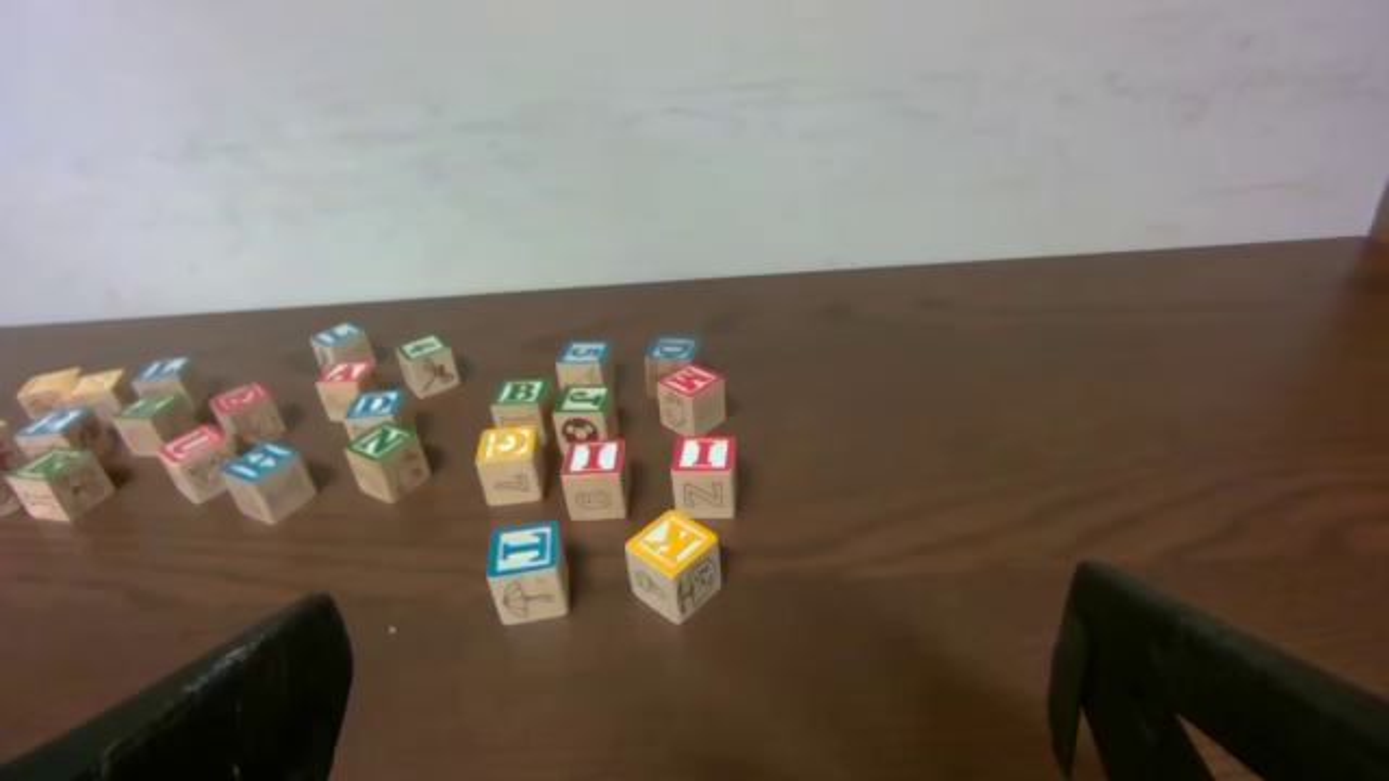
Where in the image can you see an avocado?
I don't see an avocado.
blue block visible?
yes
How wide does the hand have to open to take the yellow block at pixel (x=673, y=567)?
1.7 inches
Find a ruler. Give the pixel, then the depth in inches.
There isn't a ruler in this view.
